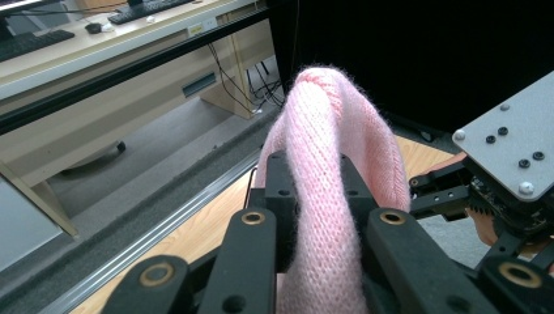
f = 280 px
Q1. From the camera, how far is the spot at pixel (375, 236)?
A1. roughly 6.7 centimetres

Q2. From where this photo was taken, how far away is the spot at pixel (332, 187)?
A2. roughly 8.3 centimetres

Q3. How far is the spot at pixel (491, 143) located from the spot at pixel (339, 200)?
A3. roughly 13.4 centimetres

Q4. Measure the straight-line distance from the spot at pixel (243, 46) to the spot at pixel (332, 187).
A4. roughly 174.0 centimetres

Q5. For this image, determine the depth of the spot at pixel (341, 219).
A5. roughly 7.8 centimetres

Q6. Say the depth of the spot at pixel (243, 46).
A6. roughly 167.8 centimetres

